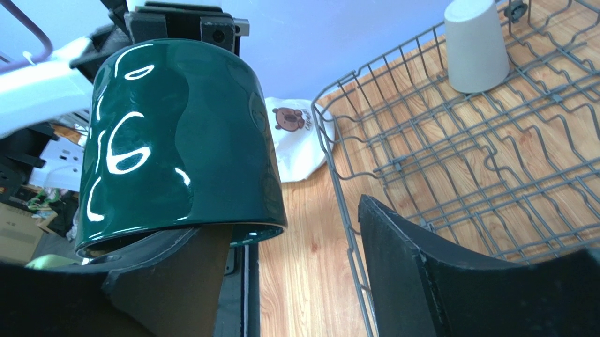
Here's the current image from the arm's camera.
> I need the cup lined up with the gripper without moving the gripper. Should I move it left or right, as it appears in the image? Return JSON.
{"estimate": "left"}
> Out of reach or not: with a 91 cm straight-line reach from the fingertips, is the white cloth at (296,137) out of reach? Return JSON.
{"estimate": false}
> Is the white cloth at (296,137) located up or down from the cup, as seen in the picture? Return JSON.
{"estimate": "down"}
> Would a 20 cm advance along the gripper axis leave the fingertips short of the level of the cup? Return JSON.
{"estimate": true}
